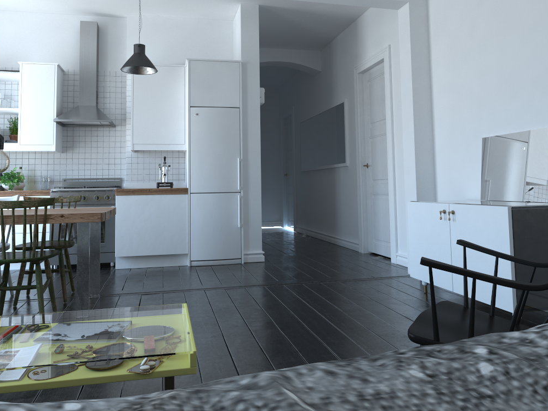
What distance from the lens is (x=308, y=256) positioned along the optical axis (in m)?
6.12

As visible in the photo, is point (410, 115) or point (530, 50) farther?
point (410, 115)

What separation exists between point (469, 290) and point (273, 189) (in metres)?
7.60

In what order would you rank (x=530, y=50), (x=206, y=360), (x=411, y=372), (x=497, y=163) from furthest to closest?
1. (x=497, y=163)
2. (x=530, y=50)
3. (x=206, y=360)
4. (x=411, y=372)

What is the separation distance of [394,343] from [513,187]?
1.59 meters

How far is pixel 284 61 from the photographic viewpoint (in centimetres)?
759

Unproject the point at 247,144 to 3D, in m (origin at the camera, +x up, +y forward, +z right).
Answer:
(0.72, 5.69, -0.31)

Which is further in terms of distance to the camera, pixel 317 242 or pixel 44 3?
pixel 317 242

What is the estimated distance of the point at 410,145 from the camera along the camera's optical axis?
4.64 metres

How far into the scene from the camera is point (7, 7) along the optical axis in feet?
18.5

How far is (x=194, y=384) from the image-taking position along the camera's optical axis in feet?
7.40

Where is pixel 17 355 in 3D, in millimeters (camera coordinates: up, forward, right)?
(-1965, 6648, -3377)

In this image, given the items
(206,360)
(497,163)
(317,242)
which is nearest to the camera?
(206,360)

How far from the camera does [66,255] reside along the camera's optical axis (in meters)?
4.15

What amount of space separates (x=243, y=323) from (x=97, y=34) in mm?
4441

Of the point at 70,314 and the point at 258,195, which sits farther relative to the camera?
the point at 258,195

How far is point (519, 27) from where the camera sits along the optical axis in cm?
339

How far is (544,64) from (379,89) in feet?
8.84

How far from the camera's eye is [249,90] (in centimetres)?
567

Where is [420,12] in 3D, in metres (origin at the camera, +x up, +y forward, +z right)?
(1.88, 4.54, 1.44)

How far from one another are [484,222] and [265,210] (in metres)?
7.77

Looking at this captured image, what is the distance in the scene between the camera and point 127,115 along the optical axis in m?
5.98

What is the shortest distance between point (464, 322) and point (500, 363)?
1.72 metres
